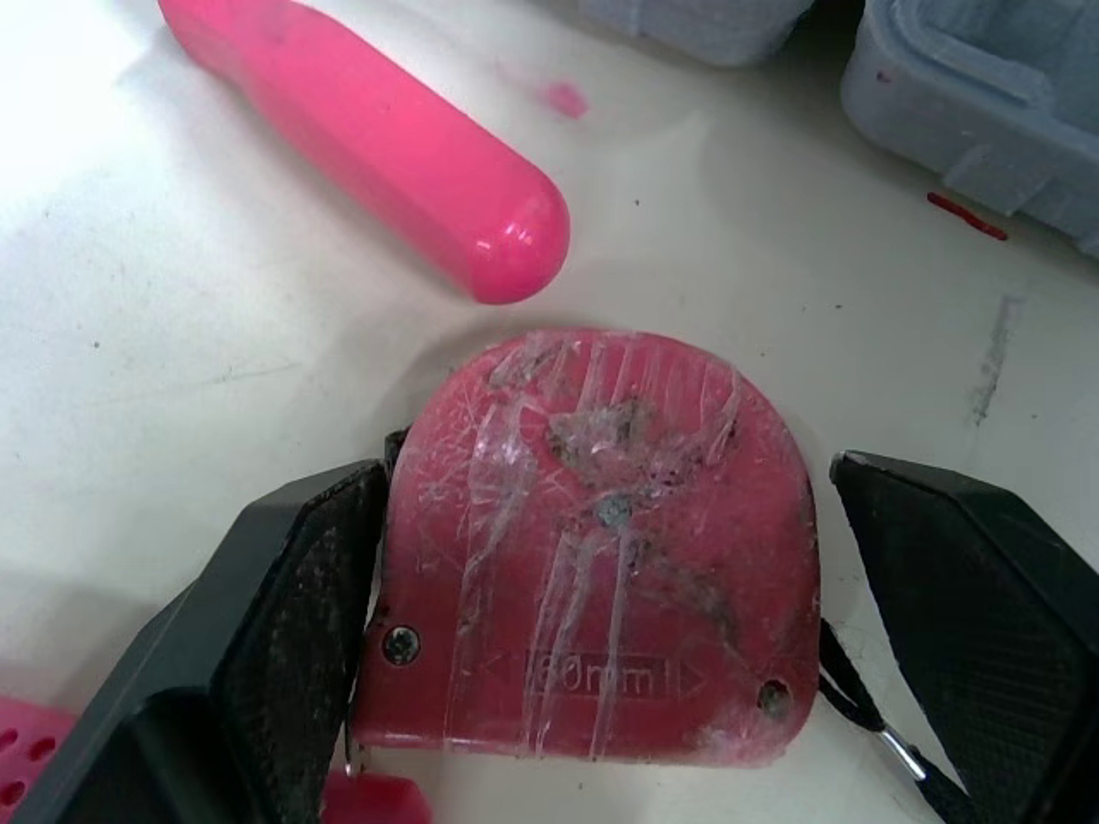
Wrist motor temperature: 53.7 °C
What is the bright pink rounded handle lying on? A white surface
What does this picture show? A worn red tape measure sits between two black gripper fingers on a white surface, with a bright pink handle and grey plastic bins nearby.
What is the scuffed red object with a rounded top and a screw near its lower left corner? It is a tape measure with a scratched red case.
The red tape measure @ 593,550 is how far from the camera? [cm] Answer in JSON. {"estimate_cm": 8.3}
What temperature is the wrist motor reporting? 53.7 °C
